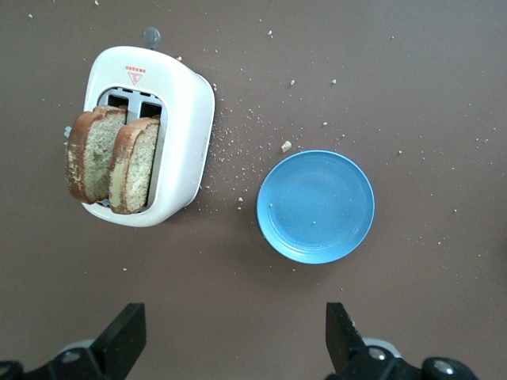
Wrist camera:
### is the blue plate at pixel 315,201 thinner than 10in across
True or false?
true

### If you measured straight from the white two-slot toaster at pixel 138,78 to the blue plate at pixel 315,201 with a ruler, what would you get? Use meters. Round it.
0.33m

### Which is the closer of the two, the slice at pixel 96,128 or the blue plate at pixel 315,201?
the slice

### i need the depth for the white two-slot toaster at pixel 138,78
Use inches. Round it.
14in

